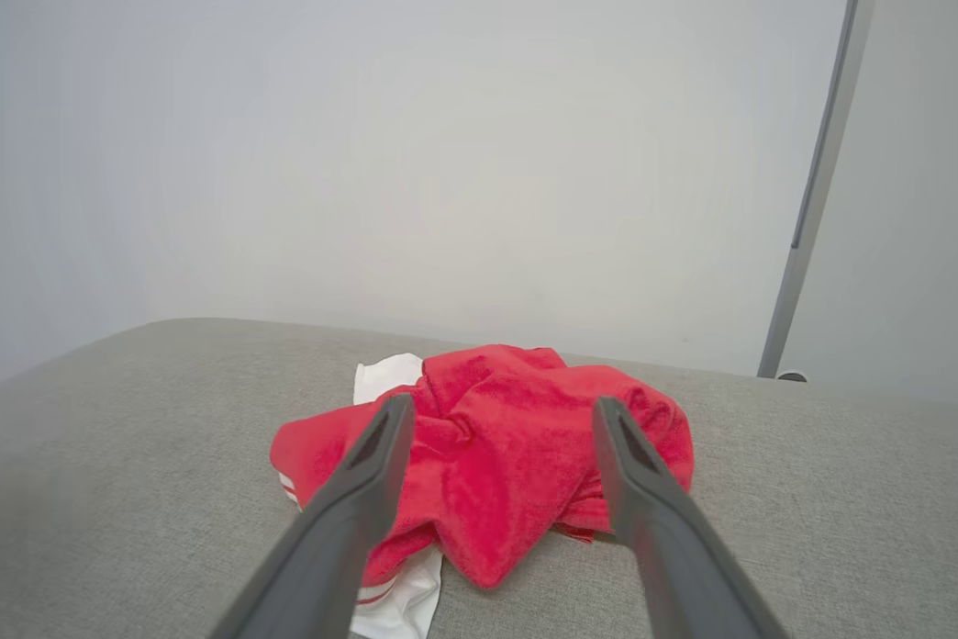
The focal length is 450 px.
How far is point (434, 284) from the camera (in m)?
0.732
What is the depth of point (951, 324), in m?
0.566
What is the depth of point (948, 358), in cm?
58.5
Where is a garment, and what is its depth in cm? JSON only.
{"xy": [504, 474], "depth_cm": 22.5}
